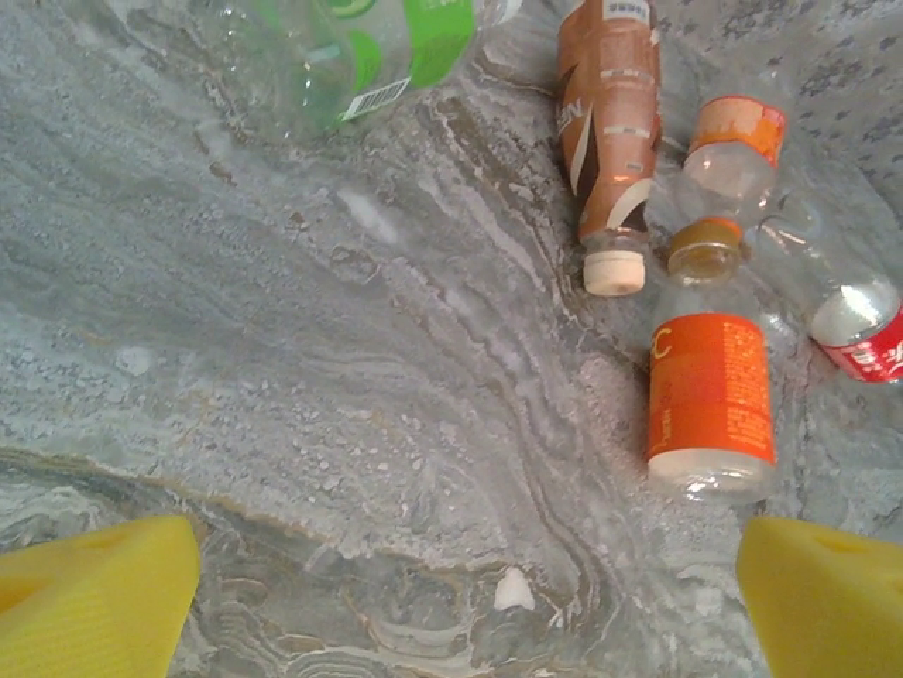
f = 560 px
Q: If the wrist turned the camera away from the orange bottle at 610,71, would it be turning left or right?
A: left
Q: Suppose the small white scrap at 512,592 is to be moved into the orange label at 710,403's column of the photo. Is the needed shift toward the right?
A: yes
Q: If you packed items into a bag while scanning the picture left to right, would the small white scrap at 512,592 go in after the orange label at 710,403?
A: no
